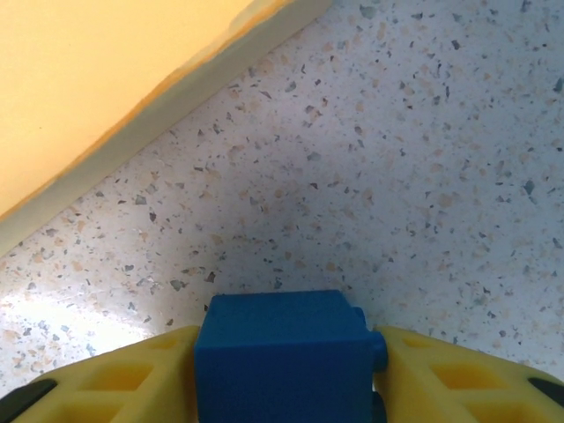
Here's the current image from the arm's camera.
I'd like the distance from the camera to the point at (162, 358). Around 0.072 meters.
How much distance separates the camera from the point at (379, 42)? Around 0.097 meters.
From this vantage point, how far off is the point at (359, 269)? Around 0.105 meters.
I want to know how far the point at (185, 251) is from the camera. Around 0.100 meters.
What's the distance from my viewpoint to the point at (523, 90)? Around 0.102 meters.
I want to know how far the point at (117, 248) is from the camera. Around 0.099 meters.
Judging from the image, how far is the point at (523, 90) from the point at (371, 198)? Around 0.056 meters.
